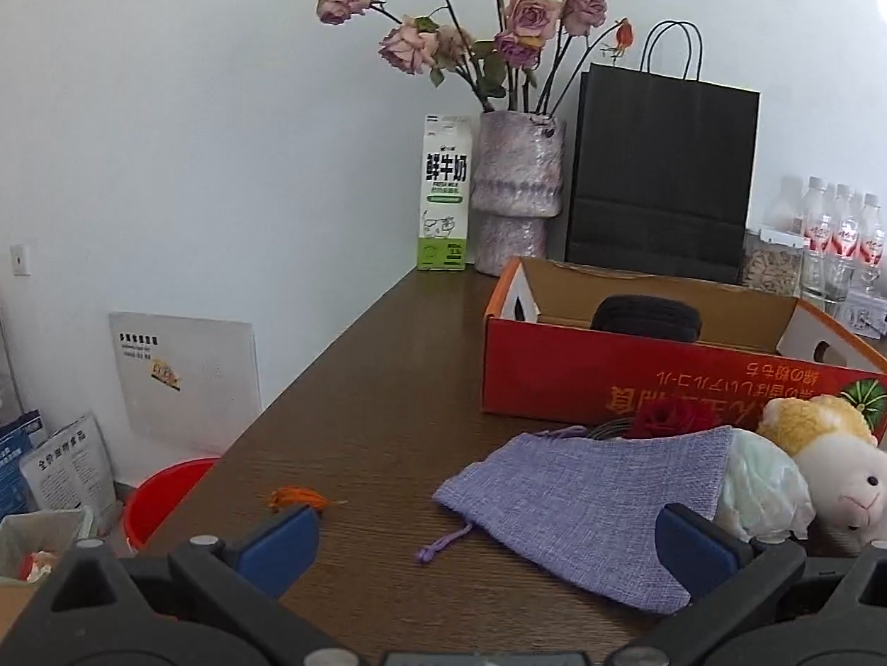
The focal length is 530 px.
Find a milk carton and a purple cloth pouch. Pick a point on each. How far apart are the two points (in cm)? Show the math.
Milk carton: pixel (447, 144), depth ≈ 70.8 cm
Purple cloth pouch: pixel (577, 506), depth ≈ 27.1 cm
Offset in the image plane ≈ 41.5 cm
Depth offset = 70.8 - 27.1 = 43.7 cm
Distance = √(offset in the image plane² + depth offset²) = √(41.5² + 43.7²) = 60.3 cm
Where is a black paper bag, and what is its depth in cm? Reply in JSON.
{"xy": [663, 150], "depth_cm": 66.5}
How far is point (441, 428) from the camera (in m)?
0.357
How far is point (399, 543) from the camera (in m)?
0.251
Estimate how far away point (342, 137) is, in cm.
80.7
